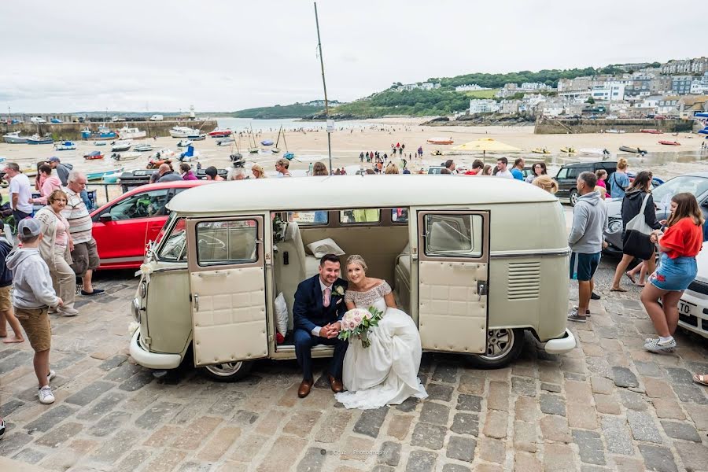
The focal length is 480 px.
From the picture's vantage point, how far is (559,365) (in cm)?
597

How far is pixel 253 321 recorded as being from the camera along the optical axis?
526 centimetres

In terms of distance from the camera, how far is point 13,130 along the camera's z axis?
262ft

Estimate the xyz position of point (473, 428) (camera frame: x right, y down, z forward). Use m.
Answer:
(1.16, 1.87, 4.71)

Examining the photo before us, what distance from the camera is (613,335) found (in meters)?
6.82

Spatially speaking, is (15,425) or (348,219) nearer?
(15,425)

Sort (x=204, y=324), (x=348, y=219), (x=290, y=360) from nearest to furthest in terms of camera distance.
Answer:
(x=204, y=324) < (x=290, y=360) < (x=348, y=219)

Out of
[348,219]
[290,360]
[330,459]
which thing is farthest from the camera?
[348,219]

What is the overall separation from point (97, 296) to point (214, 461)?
18.5ft

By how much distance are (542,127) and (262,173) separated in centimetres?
7816

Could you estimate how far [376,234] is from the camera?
7254mm

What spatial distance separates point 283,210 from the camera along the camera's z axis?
5.20 meters

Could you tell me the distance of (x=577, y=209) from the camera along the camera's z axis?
6.98 meters

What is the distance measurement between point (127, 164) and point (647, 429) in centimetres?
4469

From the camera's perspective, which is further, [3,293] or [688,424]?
[3,293]

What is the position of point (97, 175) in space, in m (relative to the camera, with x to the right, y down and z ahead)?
(-16.13, -3.83, 30.38)

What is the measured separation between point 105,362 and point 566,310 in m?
5.77

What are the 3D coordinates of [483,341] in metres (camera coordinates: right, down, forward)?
(1.46, 1.19, 5.46)

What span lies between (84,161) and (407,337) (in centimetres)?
4978

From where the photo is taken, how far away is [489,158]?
41250 millimetres

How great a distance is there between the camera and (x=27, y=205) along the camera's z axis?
402 inches

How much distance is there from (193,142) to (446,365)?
225 feet
